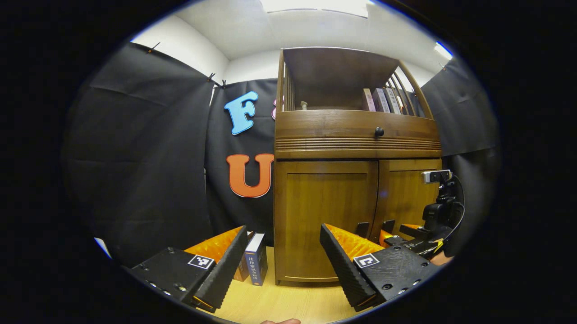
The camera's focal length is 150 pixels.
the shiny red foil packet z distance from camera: not in the image
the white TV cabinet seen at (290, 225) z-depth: can't see any white TV cabinet
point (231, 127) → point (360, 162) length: 81.1 cm
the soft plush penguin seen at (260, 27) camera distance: no soft plush penguin in view
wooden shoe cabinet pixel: (356, 149)
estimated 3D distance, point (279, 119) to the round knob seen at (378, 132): 25.8 cm
